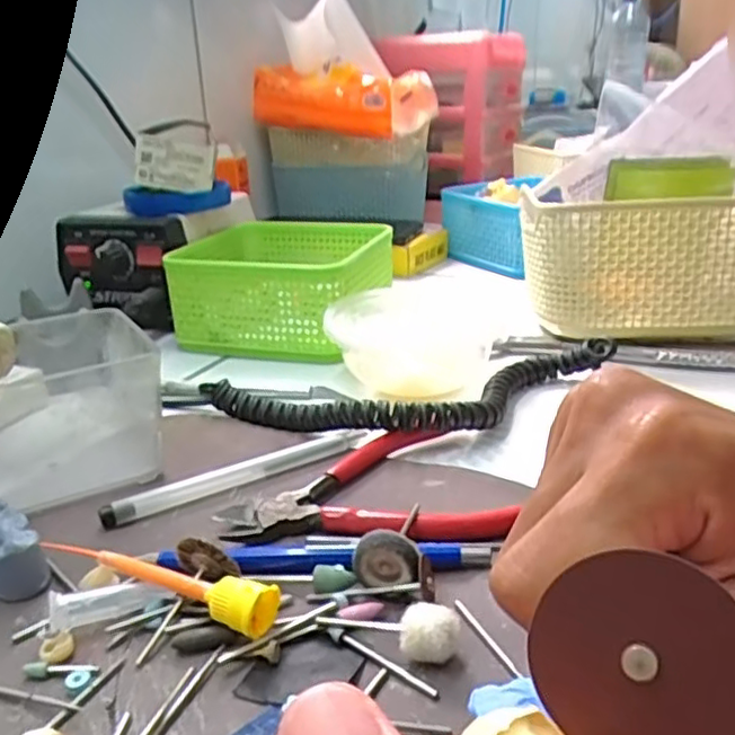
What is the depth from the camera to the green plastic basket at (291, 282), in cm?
50.9
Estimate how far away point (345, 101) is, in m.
0.679
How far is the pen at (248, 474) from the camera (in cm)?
32.2
